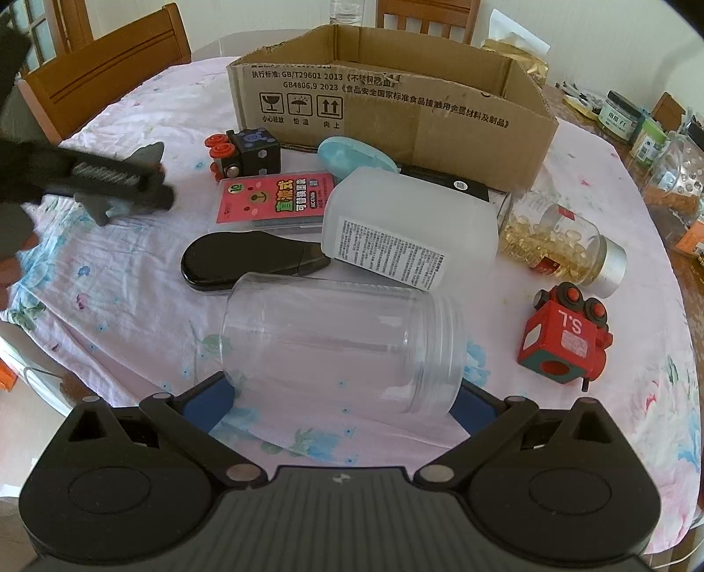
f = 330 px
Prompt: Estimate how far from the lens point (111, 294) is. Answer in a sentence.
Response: The estimated depth of point (111, 294) from the camera is 17.4 centimetres.

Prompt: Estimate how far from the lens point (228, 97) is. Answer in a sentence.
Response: The estimated depth of point (228, 97) from the camera is 31.6 centimetres.

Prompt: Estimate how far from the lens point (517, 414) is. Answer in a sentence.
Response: The estimated depth of point (517, 414) from the camera is 7.6 centimetres.

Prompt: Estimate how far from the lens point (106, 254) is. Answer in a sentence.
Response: The estimated depth of point (106, 254) from the camera is 19.1 centimetres.

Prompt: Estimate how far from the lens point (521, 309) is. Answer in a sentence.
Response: The estimated depth of point (521, 309) from the camera is 17.6 centimetres.

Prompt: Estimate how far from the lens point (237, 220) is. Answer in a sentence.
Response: The estimated depth of point (237, 220) from the camera is 19.3 centimetres.

